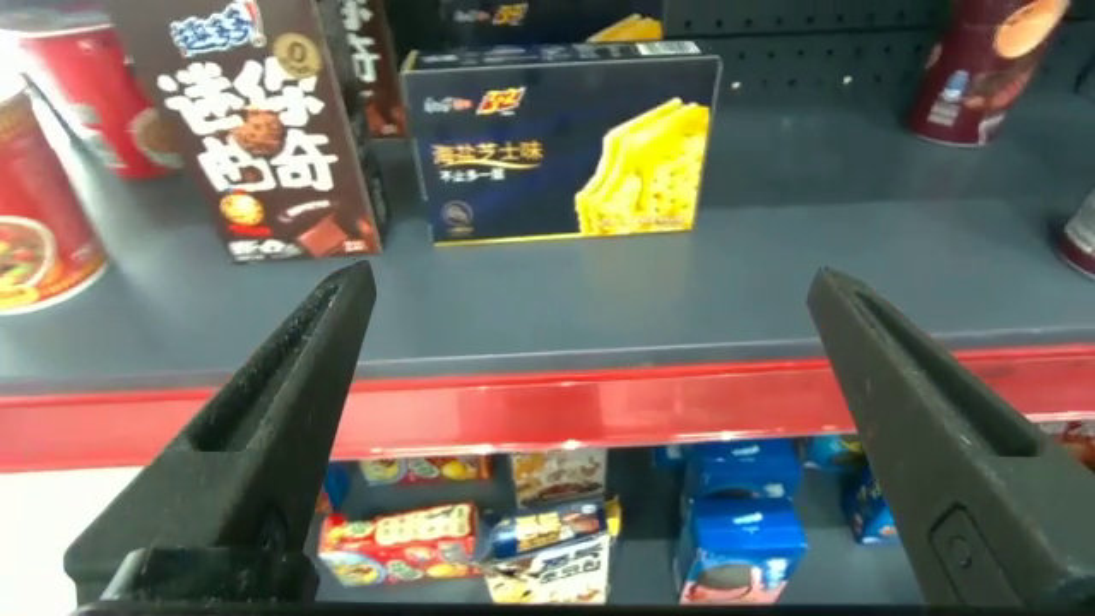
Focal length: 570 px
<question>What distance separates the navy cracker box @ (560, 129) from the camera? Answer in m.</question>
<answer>0.294 meters</answer>
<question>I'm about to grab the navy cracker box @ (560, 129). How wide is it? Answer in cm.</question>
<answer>10.3 centimeters</answer>
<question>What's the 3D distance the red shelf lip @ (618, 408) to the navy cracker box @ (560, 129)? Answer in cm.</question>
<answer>14.5 centimeters</answer>
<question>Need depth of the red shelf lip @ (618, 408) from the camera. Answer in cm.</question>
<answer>27.1 centimeters</answer>
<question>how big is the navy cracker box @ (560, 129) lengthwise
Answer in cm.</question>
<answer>15.5 centimeters</answer>
